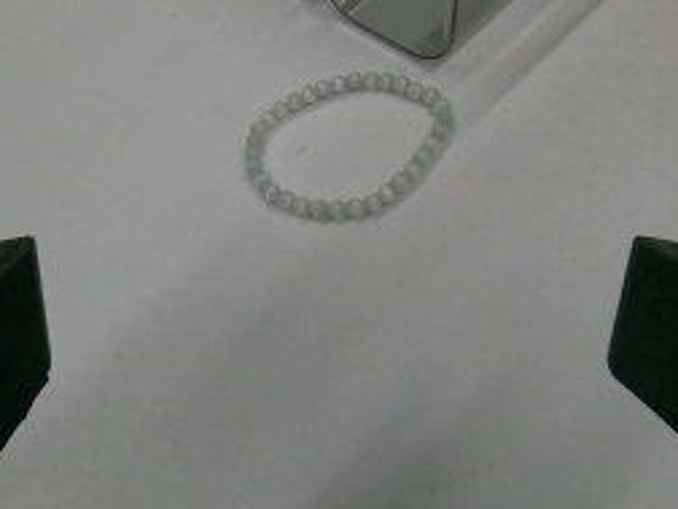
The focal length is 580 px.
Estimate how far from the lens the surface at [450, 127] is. 19.8 cm.
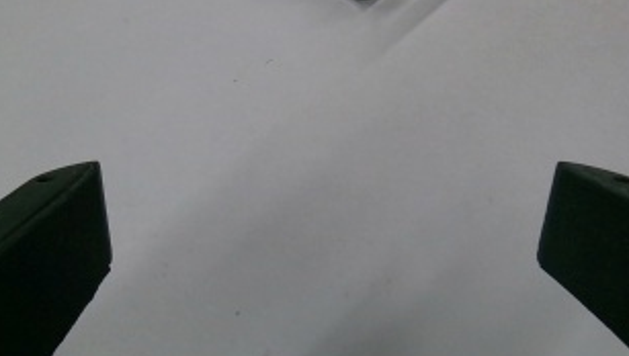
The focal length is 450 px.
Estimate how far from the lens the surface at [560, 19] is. 19.8 cm.
